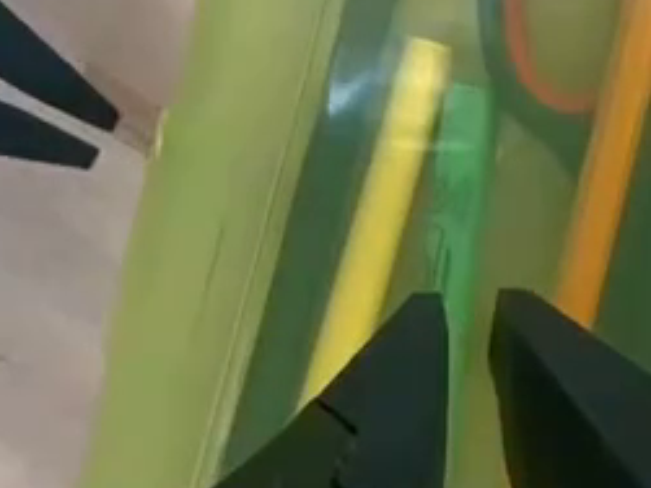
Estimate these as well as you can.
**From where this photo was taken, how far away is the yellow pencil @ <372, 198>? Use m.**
Looking through the camera, the yellow pencil @ <372, 198> is about 0.146 metres away.

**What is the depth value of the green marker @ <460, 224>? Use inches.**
Relative to the camera, the green marker @ <460, 224> sits at a depth of 5.5 inches.

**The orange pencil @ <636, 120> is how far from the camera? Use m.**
The distance from the camera to the orange pencil @ <636, 120> is 0.130 metres.

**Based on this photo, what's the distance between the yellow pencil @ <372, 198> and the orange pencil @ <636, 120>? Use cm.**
As the crow flies, the yellow pencil @ <372, 198> to the orange pencil @ <636, 120> is 4.6 centimetres.

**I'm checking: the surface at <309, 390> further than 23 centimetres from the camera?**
Nope.

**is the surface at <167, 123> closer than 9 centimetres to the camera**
Nope.

